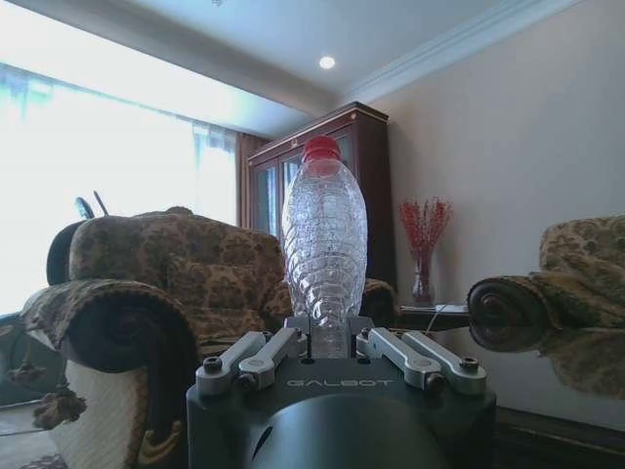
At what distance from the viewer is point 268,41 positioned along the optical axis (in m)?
2.873

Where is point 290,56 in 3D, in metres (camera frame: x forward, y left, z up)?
(3.057, 0.140, 1.454)

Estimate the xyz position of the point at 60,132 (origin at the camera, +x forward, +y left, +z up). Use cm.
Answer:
(304.1, 199.4, 84.1)

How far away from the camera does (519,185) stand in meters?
2.387

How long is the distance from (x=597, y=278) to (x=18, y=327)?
110.00 inches

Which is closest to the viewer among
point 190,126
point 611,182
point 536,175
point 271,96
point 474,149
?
point 611,182

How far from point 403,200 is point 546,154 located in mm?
1034

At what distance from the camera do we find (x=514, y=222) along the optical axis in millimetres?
2395

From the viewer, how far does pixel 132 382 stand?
942 mm

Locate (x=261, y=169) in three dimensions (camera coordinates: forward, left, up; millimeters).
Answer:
(3916, 478, 690)

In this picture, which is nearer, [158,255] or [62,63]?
[158,255]

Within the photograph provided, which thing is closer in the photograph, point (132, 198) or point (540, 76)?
point (540, 76)

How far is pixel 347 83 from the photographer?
3.490m

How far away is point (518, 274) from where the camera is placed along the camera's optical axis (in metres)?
2.343

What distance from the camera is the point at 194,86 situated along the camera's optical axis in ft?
10.187

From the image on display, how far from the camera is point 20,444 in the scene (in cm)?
159.4

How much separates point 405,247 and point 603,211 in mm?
1285

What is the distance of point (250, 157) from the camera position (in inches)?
157.55

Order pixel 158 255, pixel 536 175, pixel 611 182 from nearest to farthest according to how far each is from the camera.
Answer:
1. pixel 158 255
2. pixel 611 182
3. pixel 536 175

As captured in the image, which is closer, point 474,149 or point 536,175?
point 536,175

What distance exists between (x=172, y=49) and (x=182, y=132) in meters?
1.060

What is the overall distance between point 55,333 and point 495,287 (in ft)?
5.061

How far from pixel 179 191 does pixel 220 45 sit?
1.390m
